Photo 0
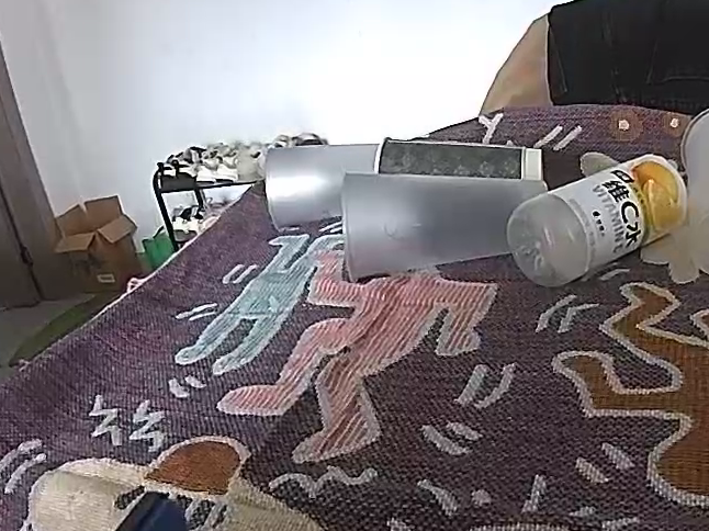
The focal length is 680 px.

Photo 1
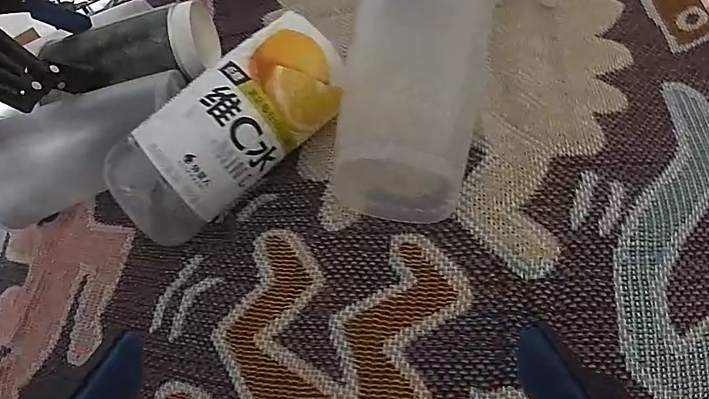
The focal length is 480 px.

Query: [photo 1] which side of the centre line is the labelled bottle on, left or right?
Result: Left
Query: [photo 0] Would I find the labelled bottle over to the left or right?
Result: Right
